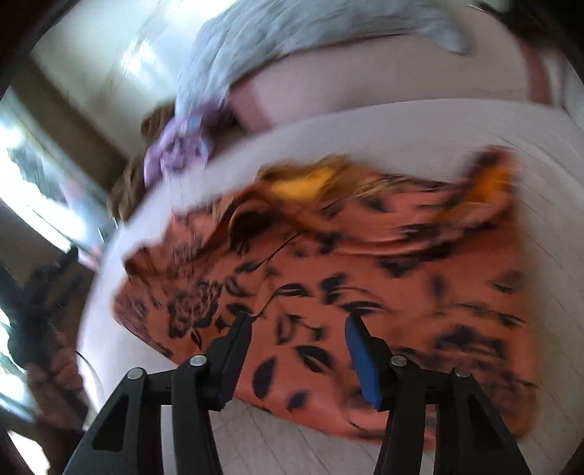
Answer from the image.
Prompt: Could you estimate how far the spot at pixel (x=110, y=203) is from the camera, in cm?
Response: 58.5

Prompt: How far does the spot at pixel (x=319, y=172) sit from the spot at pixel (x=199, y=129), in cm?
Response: 36.6

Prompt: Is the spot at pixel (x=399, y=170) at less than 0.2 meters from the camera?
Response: no

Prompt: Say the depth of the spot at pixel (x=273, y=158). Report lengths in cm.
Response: 36.8

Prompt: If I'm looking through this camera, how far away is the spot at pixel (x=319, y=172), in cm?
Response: 26.2

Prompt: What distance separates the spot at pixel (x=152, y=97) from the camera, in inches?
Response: 25.5

